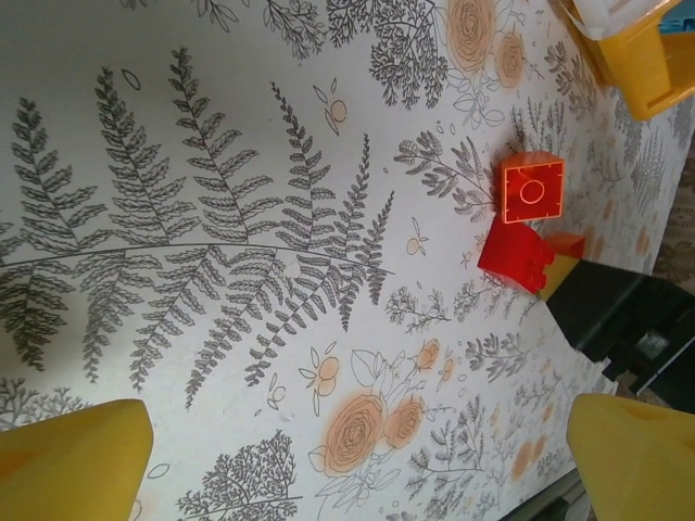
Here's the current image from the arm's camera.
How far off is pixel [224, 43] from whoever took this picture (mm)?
115 millimetres.

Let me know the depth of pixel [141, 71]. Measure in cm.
10.2 centimetres.

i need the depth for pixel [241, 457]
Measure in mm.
151 millimetres.

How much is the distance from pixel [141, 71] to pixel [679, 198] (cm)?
80.3 centimetres.

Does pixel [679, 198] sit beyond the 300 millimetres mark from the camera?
Yes.

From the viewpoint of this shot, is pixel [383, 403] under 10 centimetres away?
No.

